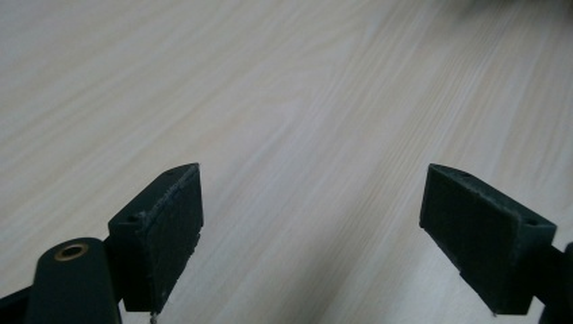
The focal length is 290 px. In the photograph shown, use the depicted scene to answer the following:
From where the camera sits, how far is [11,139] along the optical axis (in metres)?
0.195

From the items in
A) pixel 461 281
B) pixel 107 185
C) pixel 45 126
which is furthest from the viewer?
pixel 45 126

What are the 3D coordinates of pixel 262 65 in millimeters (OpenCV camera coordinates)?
(-19, -75, 228)

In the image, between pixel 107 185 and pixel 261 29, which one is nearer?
pixel 107 185

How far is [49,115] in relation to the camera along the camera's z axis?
0.677 feet

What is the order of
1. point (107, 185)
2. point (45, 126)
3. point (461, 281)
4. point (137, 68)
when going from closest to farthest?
1. point (461, 281)
2. point (107, 185)
3. point (45, 126)
4. point (137, 68)

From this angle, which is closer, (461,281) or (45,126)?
(461,281)

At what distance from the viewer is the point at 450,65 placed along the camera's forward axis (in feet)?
0.724

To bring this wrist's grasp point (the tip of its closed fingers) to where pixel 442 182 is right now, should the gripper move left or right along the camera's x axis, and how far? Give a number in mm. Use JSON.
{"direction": "right", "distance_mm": 38}

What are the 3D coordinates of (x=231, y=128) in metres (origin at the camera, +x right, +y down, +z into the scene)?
(-0.036, -0.022, 0.194)

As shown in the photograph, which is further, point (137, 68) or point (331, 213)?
point (137, 68)

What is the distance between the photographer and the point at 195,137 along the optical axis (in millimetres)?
192

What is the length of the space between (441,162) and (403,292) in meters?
0.081

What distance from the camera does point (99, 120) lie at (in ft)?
0.661

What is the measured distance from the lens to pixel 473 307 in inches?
5.30

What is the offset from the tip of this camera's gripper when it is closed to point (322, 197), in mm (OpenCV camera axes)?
(11, 13, 53)

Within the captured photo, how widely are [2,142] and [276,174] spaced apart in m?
0.186

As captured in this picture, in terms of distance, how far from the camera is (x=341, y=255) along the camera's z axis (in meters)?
0.149

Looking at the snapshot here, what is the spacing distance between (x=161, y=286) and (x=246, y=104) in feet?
0.499

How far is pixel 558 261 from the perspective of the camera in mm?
63

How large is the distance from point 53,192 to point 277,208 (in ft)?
0.439

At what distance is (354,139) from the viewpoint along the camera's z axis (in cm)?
18.7

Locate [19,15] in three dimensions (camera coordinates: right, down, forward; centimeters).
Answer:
(-25.3, -13.9, 27.7)

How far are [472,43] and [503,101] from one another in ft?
0.209

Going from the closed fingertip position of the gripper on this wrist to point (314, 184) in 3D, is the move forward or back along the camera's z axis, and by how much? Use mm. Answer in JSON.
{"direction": "forward", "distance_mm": 57}

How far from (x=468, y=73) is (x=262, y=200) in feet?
0.588

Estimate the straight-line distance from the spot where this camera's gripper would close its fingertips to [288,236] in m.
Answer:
0.053
